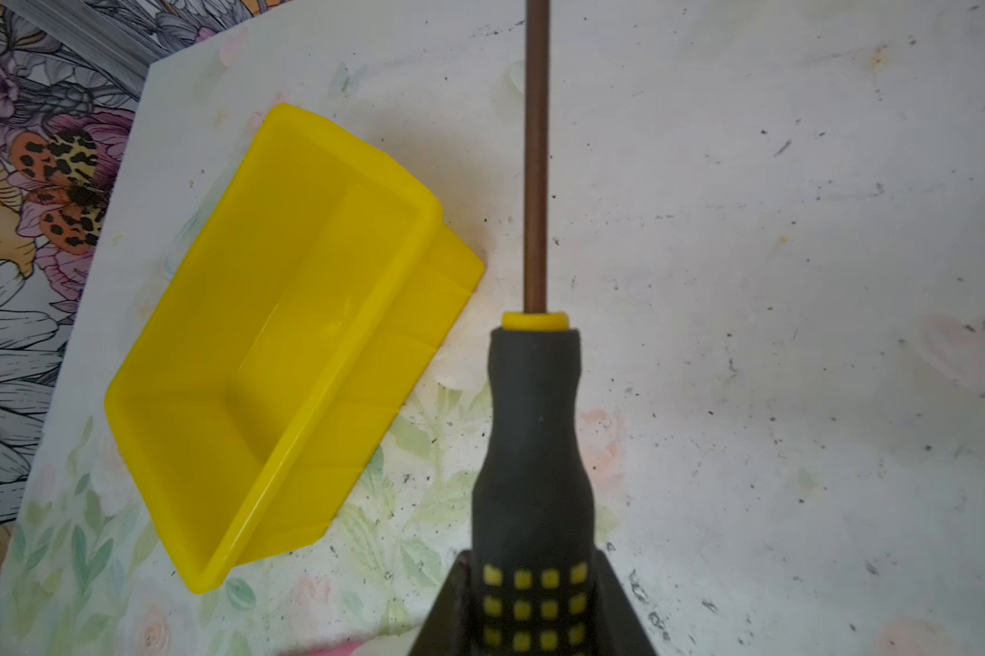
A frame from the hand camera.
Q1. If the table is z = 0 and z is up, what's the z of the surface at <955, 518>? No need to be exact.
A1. about 0 cm

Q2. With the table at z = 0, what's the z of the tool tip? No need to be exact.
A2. about 13 cm

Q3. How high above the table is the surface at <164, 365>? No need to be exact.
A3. about 5 cm

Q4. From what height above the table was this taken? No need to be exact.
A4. about 22 cm

